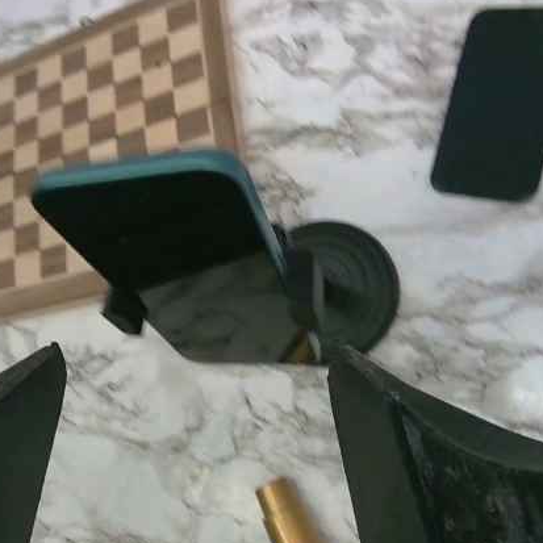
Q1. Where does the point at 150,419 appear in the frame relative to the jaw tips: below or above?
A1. below

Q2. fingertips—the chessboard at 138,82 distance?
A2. approx. 15.7 in

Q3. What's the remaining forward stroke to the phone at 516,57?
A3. approx. 11.3 in

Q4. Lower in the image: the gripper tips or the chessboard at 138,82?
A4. the gripper tips

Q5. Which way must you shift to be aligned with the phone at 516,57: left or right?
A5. right

